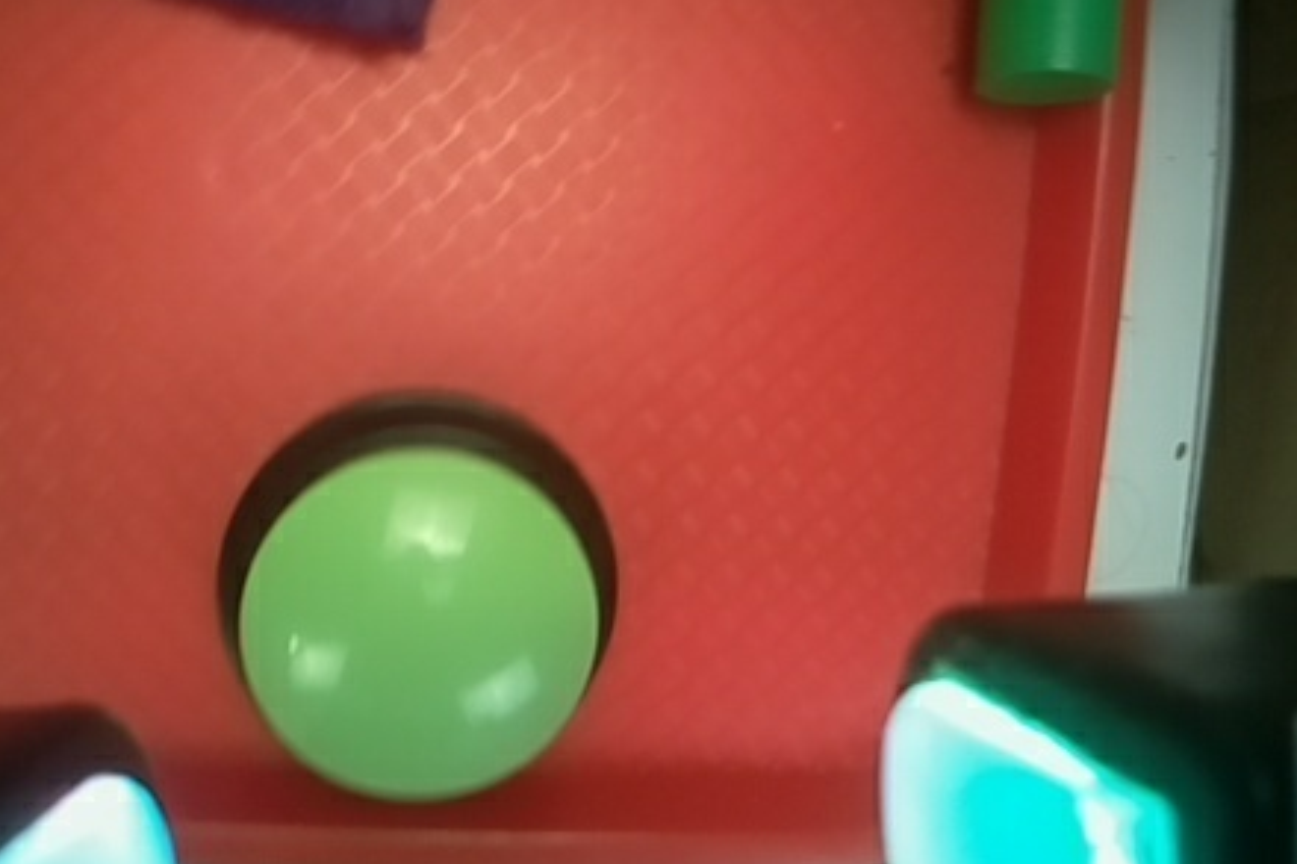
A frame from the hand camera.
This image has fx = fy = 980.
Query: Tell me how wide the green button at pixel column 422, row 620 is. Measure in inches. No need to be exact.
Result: Approximately 3 inches
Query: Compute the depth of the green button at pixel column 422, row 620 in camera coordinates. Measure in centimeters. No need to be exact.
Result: Approximately 19 centimeters
